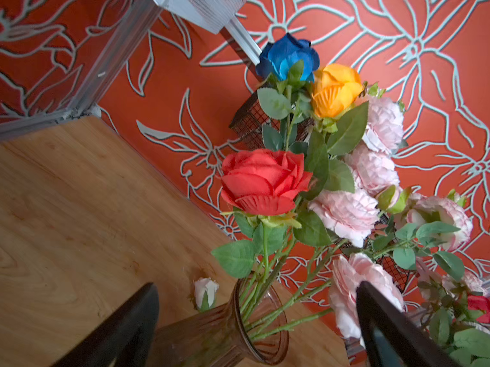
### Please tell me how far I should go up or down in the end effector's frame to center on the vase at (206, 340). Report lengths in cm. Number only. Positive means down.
21.3

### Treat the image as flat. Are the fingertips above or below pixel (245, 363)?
above

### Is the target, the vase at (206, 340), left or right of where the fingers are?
left

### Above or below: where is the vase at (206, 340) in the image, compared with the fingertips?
below

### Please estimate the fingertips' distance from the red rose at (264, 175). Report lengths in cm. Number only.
9.0

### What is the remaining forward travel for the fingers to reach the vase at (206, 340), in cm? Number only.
9.1

